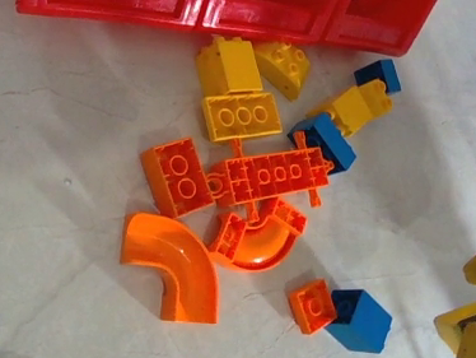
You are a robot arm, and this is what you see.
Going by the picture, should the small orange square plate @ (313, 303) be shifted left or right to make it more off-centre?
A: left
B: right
B
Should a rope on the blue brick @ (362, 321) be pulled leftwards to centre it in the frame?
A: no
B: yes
B
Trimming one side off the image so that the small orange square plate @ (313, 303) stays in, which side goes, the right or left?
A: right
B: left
B
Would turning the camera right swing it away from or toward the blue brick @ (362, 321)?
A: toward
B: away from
A
